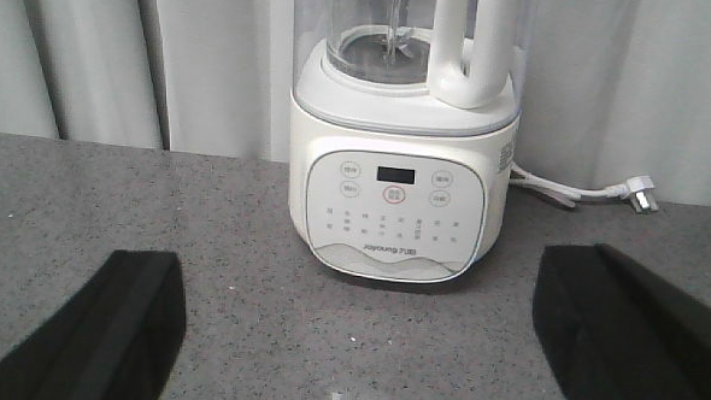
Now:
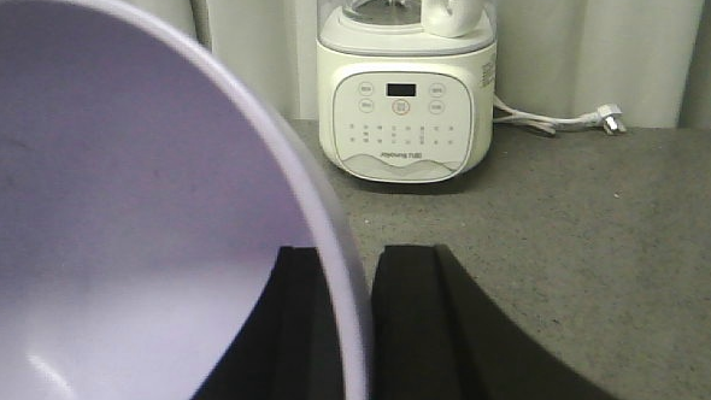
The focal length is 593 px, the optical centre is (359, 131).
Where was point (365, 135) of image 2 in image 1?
[346, 223]
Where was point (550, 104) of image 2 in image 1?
[570, 168]
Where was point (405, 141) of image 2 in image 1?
[396, 234]
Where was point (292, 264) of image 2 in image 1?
on the gripper
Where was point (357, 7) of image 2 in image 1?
[346, 49]
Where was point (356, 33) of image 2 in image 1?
[342, 89]
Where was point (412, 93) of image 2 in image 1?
[410, 180]
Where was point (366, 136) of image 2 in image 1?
[348, 224]
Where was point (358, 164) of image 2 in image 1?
[334, 254]
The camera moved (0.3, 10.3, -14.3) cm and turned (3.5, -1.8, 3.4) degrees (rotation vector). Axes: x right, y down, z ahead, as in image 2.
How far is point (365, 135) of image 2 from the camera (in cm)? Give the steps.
In image 1: (346, 223)
Lens distortion: small
With the camera's turn undone = (346, 223) rotated by (-3.5, 1.8, -3.4) degrees = (371, 261)
Parallax in y = 261 - 135 = 126 px
Pixels from centre = 261 - 131 = 130 px
Depth = (focal length · move down - pixels from centre · move ahead) / parallax = (593 · 10.3 - 130 · (-14.3)) / 126 = (6107.9 - (-1859)) / 126 = 7966.9 / 126 = 63.2 cm
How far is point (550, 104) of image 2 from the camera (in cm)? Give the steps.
In image 1: (570, 168)
Lens distortion: small
With the camera's turn undone = (570, 168) rotated by (-3.5, 1.8, -3.4) degrees = (595, 192)
Parallax in y = 192 - 104 = 88 px
Pixels from centre = 192 - 131 = 61 px
Depth = (focal length · move down - pixels from centre · move ahead) / parallax = (593 · 10.3 - 61 · (-14.3)) / 88 = (6107.9 - (-872.3)) / 88 = 6980.2 / 88 = 79.3 cm
